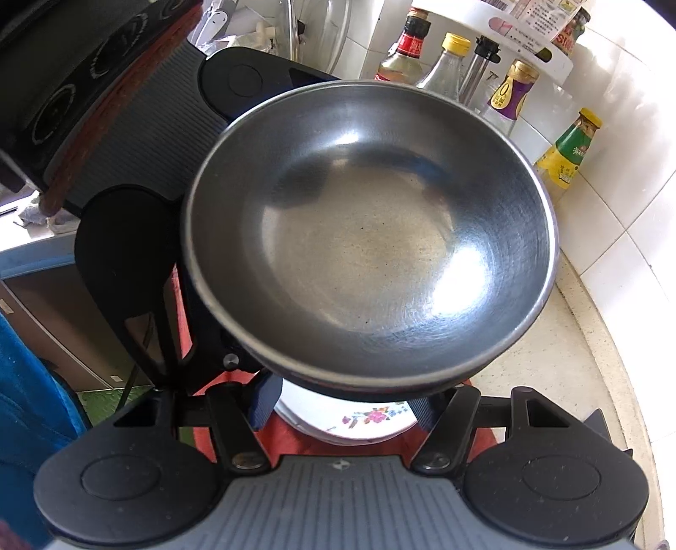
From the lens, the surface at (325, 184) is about 11.0 cm away.
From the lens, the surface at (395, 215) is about 11.0 cm away.
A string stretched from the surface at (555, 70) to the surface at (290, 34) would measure 43.6 cm.
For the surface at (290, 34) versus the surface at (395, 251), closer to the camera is the surface at (395, 251).
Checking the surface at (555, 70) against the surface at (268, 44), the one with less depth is the surface at (555, 70).
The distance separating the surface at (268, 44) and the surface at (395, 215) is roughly 60.4 cm.
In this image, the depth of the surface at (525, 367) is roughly 34.7 cm.
